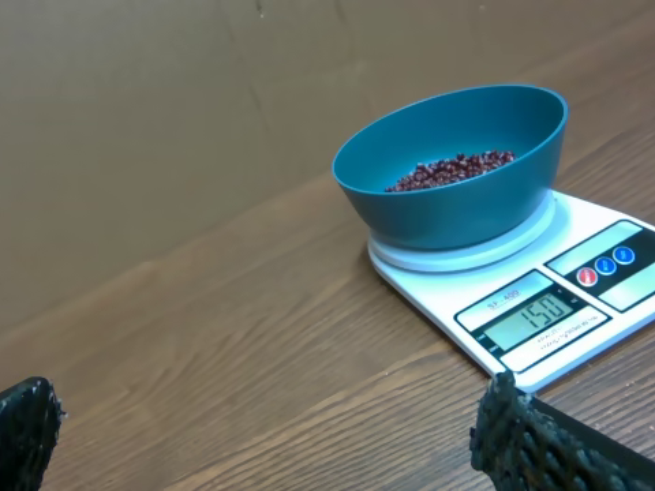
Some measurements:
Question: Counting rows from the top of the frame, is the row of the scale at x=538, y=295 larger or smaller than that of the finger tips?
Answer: smaller

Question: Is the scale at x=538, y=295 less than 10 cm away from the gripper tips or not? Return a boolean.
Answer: false

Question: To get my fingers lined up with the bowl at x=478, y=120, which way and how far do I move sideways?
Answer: right by 17.4 cm

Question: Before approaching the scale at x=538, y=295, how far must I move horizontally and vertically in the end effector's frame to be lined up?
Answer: right by 16.6 cm, then down by 7.7 cm

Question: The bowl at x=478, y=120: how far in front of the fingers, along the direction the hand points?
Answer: 31.7 cm

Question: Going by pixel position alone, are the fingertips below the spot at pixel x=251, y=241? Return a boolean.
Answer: true

